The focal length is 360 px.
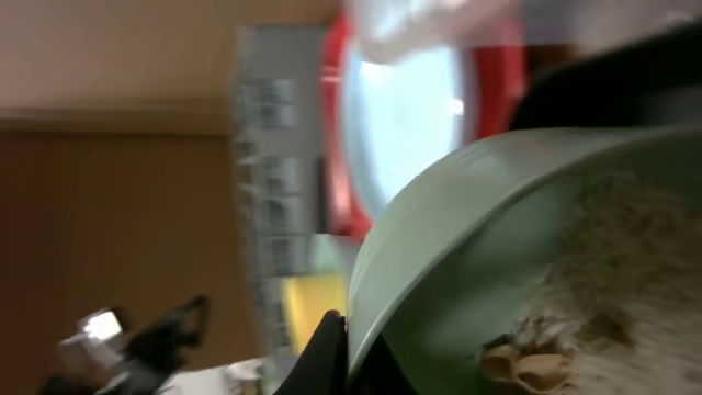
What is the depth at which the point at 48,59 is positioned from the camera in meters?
0.730

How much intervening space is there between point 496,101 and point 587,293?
119mm

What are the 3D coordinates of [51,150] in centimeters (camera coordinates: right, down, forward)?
(-79.9, -12.3, 94.9)

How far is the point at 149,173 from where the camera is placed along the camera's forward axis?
1005mm

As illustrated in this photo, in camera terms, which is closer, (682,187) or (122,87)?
(682,187)

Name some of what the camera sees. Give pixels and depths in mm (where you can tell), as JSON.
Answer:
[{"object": "grey rack", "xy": [274, 165], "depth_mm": 444}, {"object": "pale mint-green bowl", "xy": [461, 219]}, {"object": "white plate", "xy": [407, 120], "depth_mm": 275}, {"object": "red tray", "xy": [332, 143]}]

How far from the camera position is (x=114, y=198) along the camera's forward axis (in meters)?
0.973

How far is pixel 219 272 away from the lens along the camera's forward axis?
1.006m

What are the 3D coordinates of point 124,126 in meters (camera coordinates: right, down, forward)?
(-0.630, -0.197, 0.997)

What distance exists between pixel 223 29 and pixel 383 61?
53.6cm

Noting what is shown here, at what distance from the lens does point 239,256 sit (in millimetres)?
1027

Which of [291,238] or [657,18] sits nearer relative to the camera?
[657,18]

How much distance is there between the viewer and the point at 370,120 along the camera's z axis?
33.7 cm

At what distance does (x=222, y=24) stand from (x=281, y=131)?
39.3 cm

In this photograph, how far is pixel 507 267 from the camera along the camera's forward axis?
0.111 m

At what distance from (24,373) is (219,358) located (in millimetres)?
446

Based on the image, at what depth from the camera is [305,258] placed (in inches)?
18.22

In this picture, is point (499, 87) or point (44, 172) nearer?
point (499, 87)
